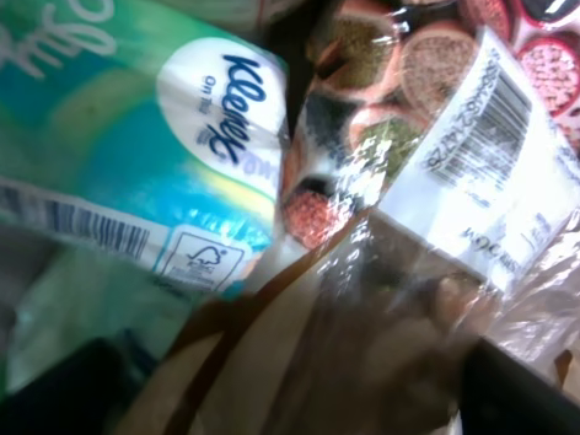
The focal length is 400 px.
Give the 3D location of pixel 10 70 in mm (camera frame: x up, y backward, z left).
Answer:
(23, -59, 43)

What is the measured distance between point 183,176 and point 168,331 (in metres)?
0.034

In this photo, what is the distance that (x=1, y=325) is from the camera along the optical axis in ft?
0.337

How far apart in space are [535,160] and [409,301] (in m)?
0.037

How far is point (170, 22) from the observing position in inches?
2.55

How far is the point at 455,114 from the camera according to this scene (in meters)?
0.070

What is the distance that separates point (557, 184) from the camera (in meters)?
0.083

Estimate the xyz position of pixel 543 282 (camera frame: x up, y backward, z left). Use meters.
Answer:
(-0.014, -0.089, -0.055)

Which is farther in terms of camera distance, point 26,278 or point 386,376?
point 26,278

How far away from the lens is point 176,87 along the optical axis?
6.3 centimetres

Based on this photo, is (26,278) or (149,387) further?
(26,278)

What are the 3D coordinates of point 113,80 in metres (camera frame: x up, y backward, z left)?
(0.022, -0.063, 0.029)

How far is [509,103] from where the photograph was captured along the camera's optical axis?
0.074 m

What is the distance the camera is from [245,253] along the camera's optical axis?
68 millimetres

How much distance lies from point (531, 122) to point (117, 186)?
76mm

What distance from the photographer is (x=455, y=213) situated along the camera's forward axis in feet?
0.235

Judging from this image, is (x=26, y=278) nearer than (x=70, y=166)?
No

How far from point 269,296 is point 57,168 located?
41 millimetres

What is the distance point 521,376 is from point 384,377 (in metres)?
0.023

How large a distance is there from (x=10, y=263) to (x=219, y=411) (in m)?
0.071

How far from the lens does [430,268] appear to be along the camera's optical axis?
2.83 inches
